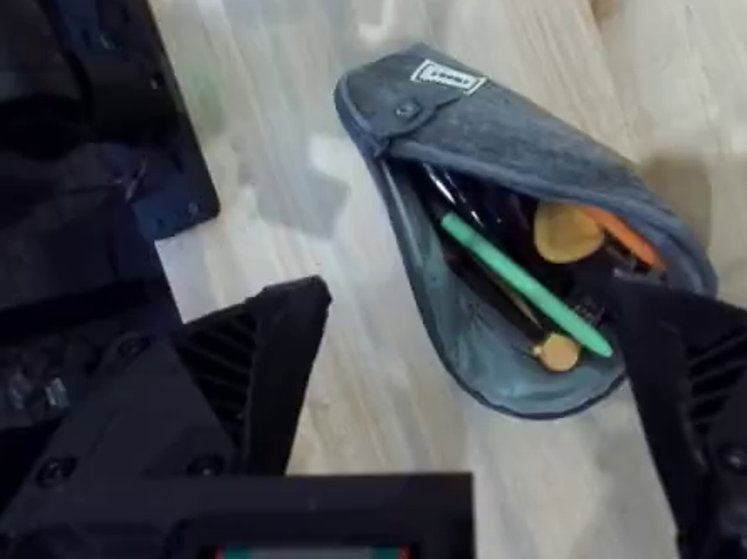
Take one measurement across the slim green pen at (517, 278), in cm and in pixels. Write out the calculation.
Physical span ≈ 11.4 cm
Edges: (443, 216), (610, 356)
Span in pixels = √((610 − 443)² + (356 − 216)²) = 218 px
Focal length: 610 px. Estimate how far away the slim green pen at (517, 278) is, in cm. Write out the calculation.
Depth = focal length × physical span / span in pixels = 610 × 11.4 / 218 = 31.9 cm
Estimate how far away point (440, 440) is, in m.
0.415
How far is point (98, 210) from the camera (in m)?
1.636
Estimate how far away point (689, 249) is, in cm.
26.3
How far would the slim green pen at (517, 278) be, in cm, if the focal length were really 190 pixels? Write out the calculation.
Depth = focal length × physical span / span in pixels = 190 × 11.4 / 218 = 9.9 cm
